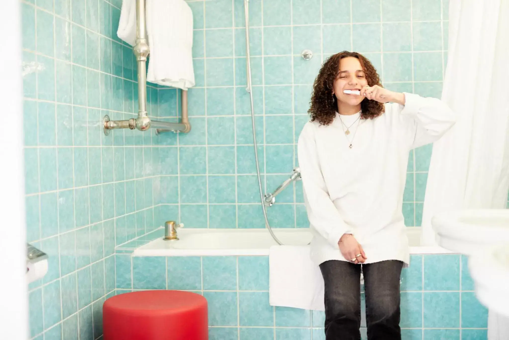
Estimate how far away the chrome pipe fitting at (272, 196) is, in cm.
257.0
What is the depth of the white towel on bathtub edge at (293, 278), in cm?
203.5
